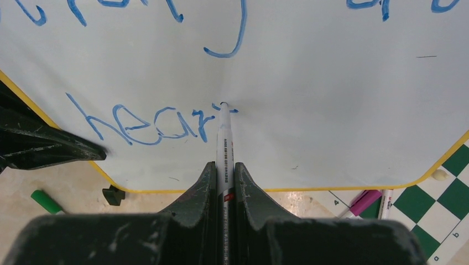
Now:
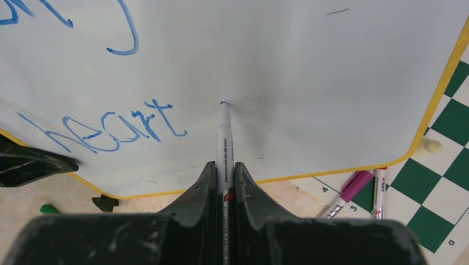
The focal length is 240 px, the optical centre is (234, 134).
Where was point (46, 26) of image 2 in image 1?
[153, 15]
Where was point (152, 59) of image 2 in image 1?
[243, 66]
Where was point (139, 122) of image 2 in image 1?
[195, 121]
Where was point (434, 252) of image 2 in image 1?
out of view
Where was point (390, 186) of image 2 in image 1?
[393, 205]
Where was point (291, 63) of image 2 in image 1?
[366, 91]
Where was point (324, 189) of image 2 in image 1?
[336, 202]
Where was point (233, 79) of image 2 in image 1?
[309, 96]
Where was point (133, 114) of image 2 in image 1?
[194, 113]
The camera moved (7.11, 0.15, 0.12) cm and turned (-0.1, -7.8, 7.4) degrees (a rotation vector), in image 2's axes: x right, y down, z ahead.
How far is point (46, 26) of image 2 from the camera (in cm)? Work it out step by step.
Match in image 1: (153, 15)
Lens distortion: small
Corrected for the turn = (153, 15) rotated by (0.1, 7.8, -7.4) degrees = (174, 28)
Disparity in x = 174 - 46 = 128 px
Pixels from centre = 174 - 234 = -60 px
Depth = (focal length * move right - pixels from centre * move ahead) / disparity = (240 * 7.11 - (-60) * 0.12) / 128 = (1706.4 - (-7.2)) / 128 = 1713.6 / 128 = 13.4 cm
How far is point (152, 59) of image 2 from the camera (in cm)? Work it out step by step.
Match in image 1: (243, 66)
Lens distortion: small
Corrected for the turn = (243, 66) rotated by (0.1, 7.8, -7.4) degrees = (267, 62)
Disparity in x = 267 - 152 = 115 px
Pixels from centre = 267 - 234 = 33 px
Depth = (focal length * move right - pixels from centre * move ahead) / disparity = (240 * 7.11 - 33 * 0.12) / 115 = (1706.4 - 3.96) / 115 = 1702.44 / 115 = 14.8 cm
